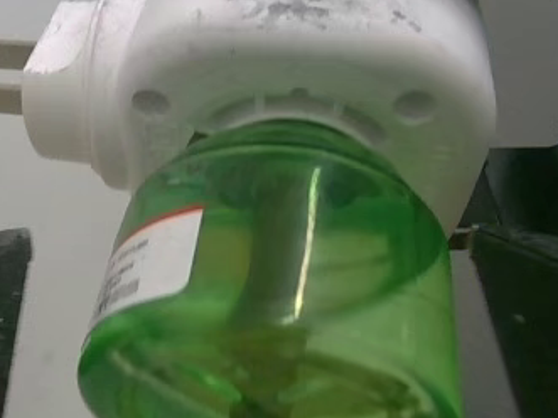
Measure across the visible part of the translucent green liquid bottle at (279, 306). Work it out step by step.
Physical span ≈ 4.3 cm
Edge pixels: (98, 306), (450, 306)
Span in the image = 450 - 98 = 352 px
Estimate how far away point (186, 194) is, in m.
0.08
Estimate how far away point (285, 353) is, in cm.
7.0
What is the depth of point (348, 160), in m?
0.08
